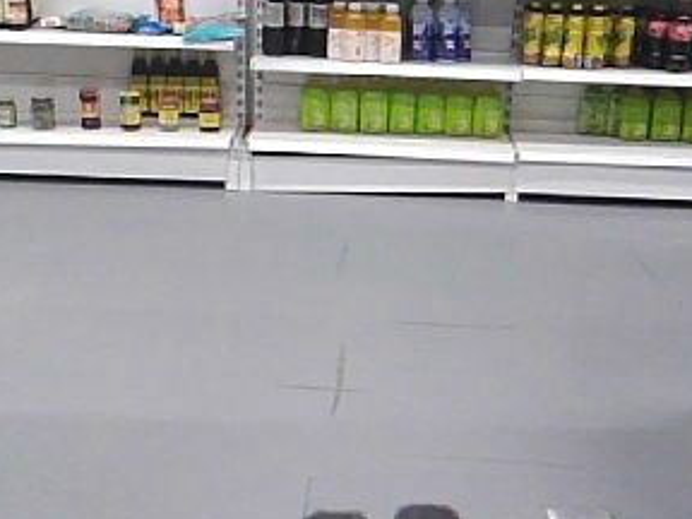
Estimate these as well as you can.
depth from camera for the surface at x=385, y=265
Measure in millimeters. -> 3293 mm.
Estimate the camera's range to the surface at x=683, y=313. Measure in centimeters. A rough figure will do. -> 300 cm.
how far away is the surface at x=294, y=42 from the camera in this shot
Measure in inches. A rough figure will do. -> 158 in.
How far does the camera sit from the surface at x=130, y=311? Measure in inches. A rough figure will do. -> 114 in.
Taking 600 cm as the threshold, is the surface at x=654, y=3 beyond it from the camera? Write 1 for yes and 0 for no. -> 0
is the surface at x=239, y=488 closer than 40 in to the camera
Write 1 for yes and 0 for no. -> 0
